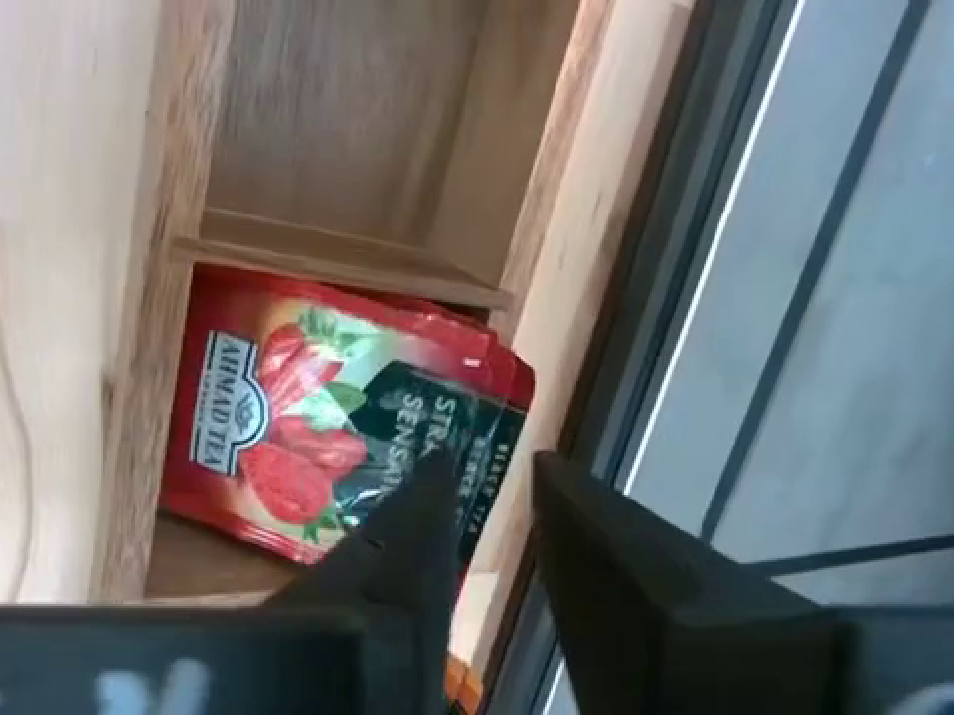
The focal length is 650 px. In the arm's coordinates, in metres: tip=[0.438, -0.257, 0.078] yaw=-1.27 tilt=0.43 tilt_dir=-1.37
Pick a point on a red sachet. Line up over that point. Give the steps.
Red sachet: at (317, 441)
Going straight down, the gripper lands at: (421, 401)
Error right in the picture ~ -0.021 m
Error up in the picture ~ -0.009 m
Picture right, in the arm's axes = (cos(yaw), sin(yaw)) = (cos(-1.27), sin(-1.27)) = (0.296, -0.955)
Picture up, in the arm's axes = (-sin(yaw), cos(yaw)) = (0.955, 0.296)
Move = error right * picture right + error up * picture up = -0.021 * (0.296, -0.955) + (-0.009) * (0.955, 0.296) = (-0.015, 0.017) m
New position = tip + move = (0.438, -0.257) + (-0.015, 0.017) = (0.423, -0.240) m
Length of the move = sqrt((-0.015)**2 + 0.017**2) = 0.023 m
Already lined up (within 0.02 m)? 0.023 >= 0.02, so no
